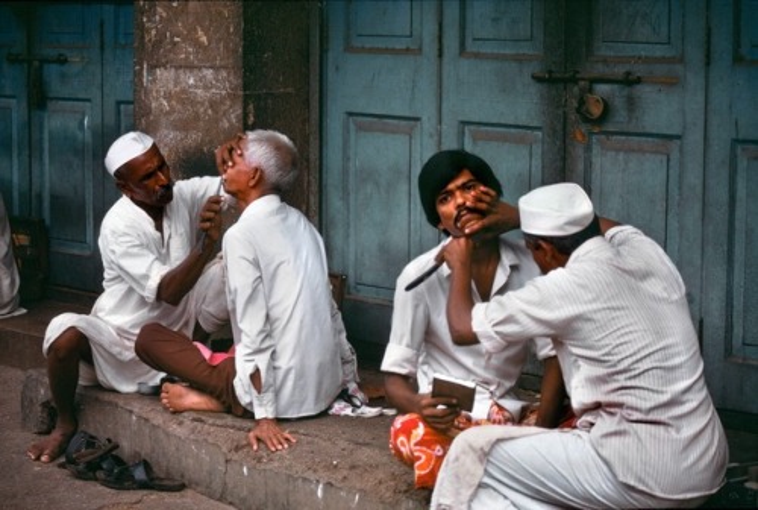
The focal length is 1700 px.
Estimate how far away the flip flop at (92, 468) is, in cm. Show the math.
Edge pixels: (69, 471), (127, 463)
Physical size ≈ 24.0 cm
Size in pixels = √((127 - 69)² + (471 - 463)²) = 59 px
Distance = focal length × physical size / size in pixels = 1700 × 24.0 / 59 = 691.5 cm
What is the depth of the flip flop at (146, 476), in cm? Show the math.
Edge pixels: (96, 480), (184, 483)
Physical size ≈ 35.9 cm
Size in pixels = √((184 - 96)² + (483 - 480)²) = 88 px
Distance = focal length × physical size / size in pixels = 1700 × 35.9 / 88 = 693.5 cm
